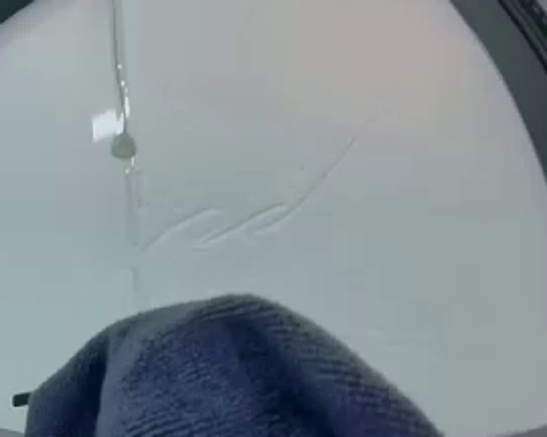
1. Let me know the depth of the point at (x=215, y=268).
around 26.0 centimetres
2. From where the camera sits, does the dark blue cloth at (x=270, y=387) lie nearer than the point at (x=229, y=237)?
yep
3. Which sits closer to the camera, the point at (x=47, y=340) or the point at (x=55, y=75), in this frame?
the point at (x=47, y=340)
